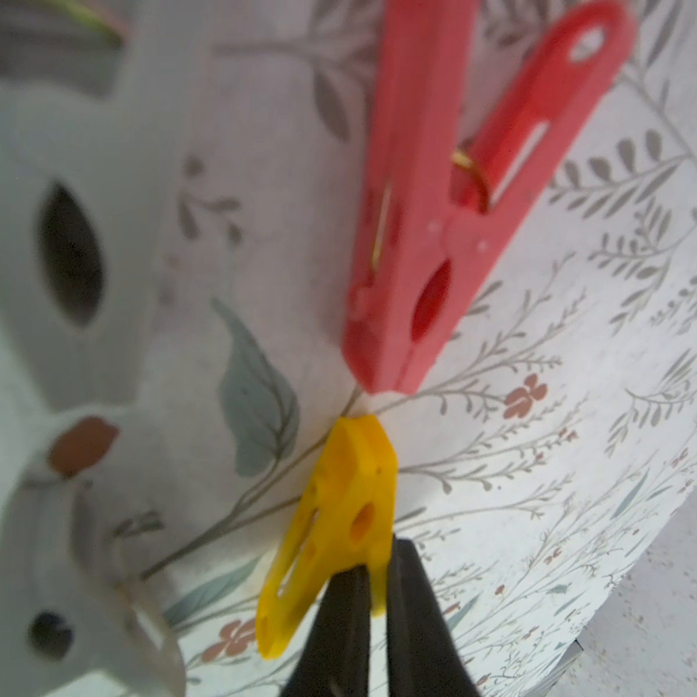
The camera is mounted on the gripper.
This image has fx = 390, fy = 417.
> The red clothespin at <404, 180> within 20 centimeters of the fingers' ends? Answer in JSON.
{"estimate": true}
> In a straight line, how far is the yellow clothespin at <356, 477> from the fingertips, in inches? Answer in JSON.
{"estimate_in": 1.6}
